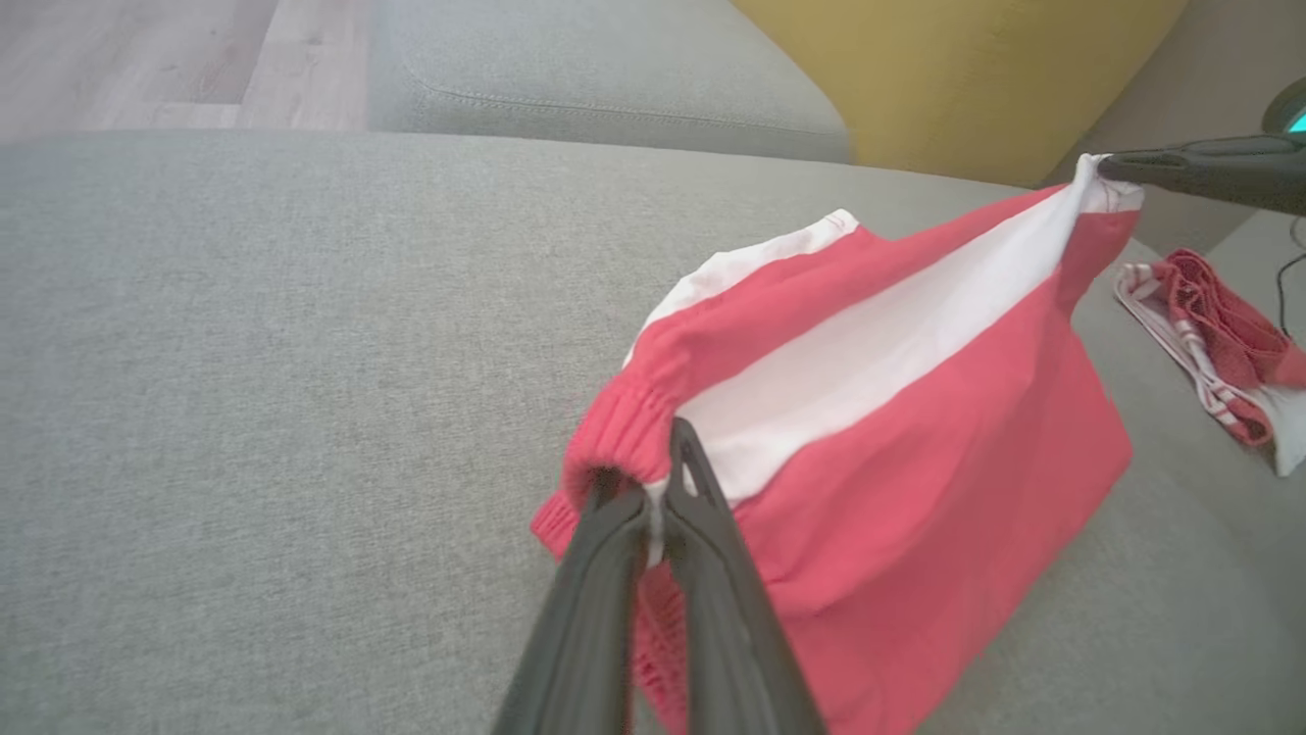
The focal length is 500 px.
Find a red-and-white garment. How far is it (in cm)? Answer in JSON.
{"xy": [868, 360], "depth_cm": 15.0}
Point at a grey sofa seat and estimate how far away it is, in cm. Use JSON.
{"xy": [628, 72], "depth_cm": 51.5}
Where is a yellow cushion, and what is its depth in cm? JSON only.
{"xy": [967, 83], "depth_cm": 56.3}
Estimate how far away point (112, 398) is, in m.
0.174
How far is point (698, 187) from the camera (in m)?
0.351
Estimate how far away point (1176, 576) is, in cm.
25.0
